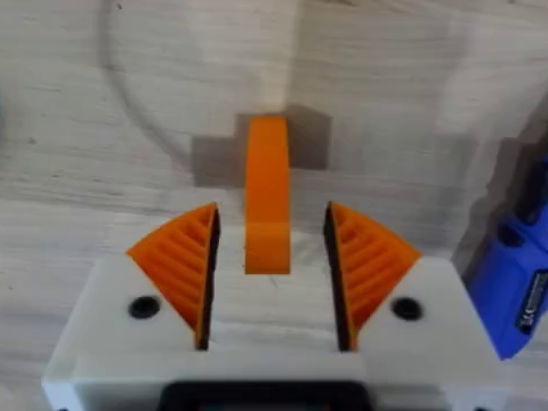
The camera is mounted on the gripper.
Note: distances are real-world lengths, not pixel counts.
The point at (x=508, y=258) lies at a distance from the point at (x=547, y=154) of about 61 millimetres.
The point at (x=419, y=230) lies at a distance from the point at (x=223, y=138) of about 139 millimetres.
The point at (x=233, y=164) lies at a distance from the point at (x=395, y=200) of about 103 millimetres.
